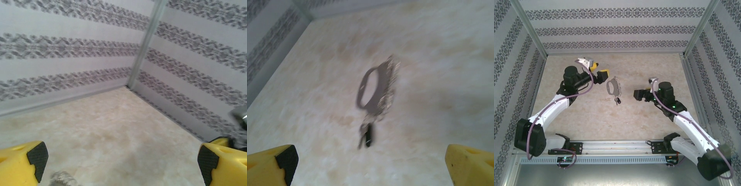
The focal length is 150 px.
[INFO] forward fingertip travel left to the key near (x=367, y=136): 17 cm
